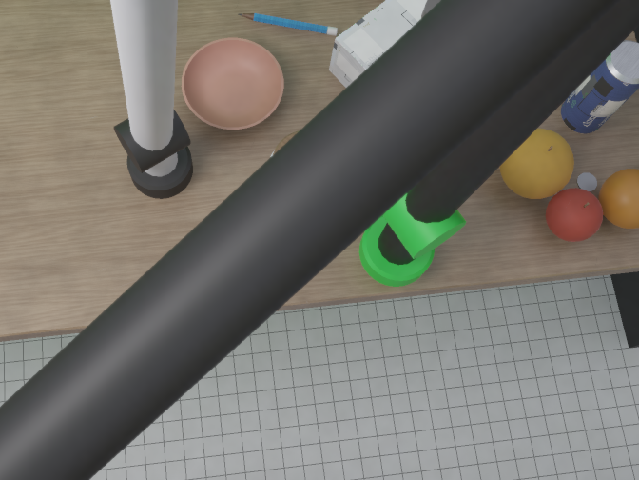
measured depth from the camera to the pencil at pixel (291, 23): 97.0 cm
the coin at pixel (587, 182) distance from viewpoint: 94.9 cm
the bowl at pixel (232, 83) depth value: 94.5 cm
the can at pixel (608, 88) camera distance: 86.7 cm
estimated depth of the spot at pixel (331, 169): 28.9 cm
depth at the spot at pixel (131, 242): 87.9 cm
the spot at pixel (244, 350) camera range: 164.2 cm
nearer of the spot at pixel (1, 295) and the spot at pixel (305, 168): the spot at pixel (305, 168)
